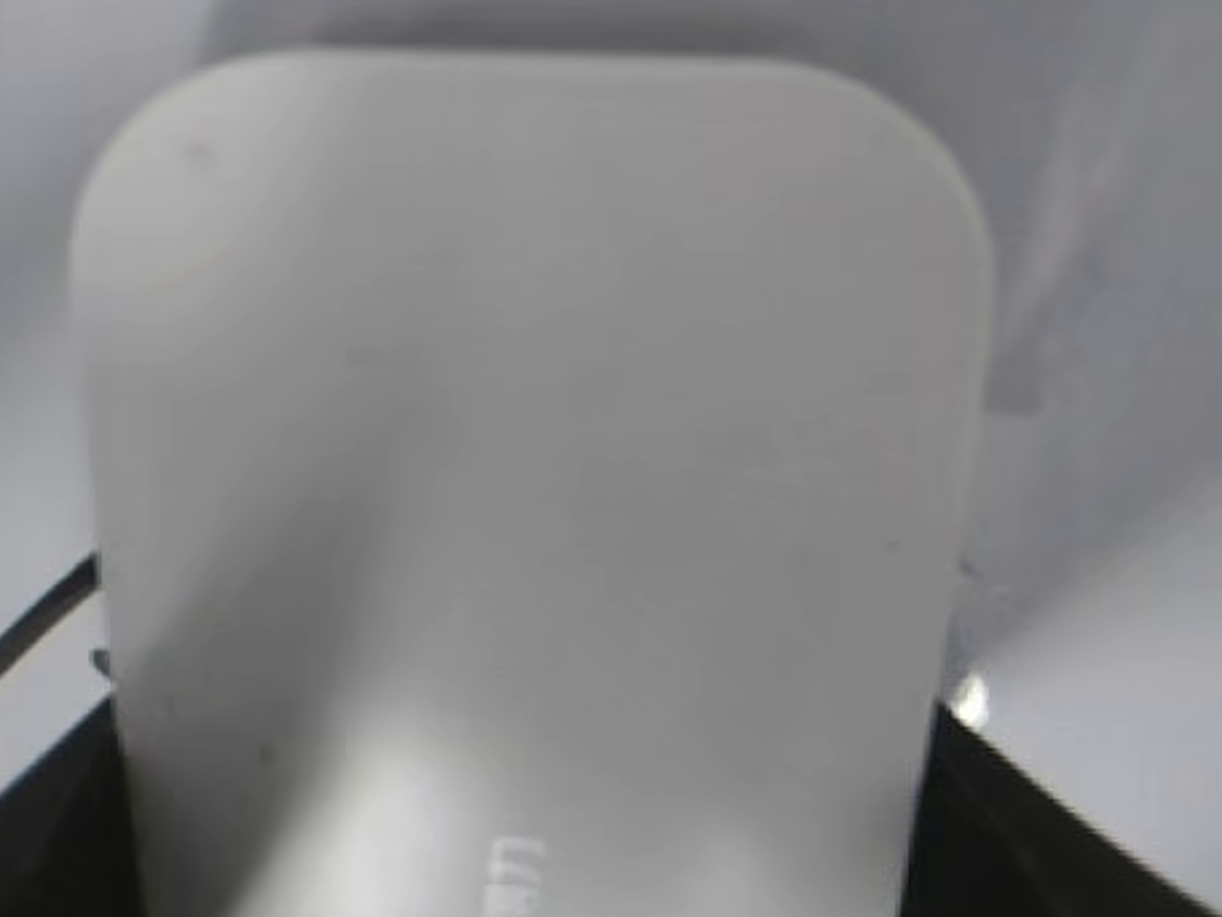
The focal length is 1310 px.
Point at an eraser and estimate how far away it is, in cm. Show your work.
Pixel: (529, 518)
Edge pixels: (108, 618), (947, 618)
Apparent size = 947 - 108 = 839 px
Actual size: about 6.0 cm
Distance = focal length * actual size / apparent size = 1310 * 6.0 / 839 = 9.4 cm
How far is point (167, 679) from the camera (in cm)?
9.6
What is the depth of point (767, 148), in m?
0.083
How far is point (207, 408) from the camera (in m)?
0.088
